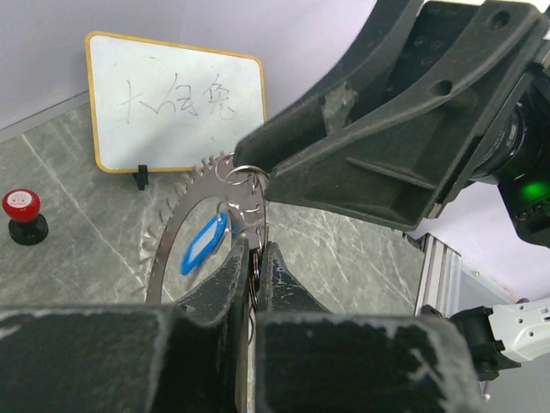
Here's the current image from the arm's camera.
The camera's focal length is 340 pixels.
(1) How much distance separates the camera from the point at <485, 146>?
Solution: That's 15.7 centimetres.
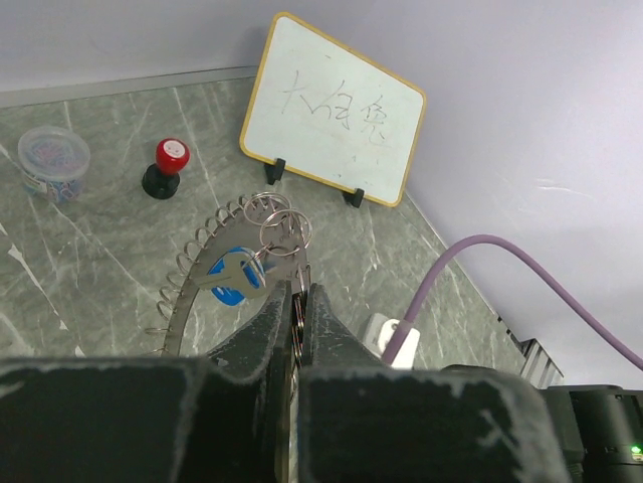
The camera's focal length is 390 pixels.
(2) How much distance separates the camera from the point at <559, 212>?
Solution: That's 67.2 centimetres.
